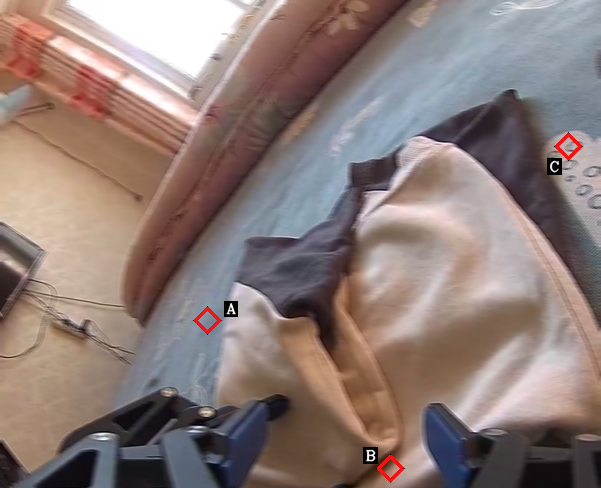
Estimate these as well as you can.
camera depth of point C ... 20.3 centimeters
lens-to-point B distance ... 17.6 centimeters
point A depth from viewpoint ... 67.0 centimeters
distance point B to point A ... 53.0 centimeters
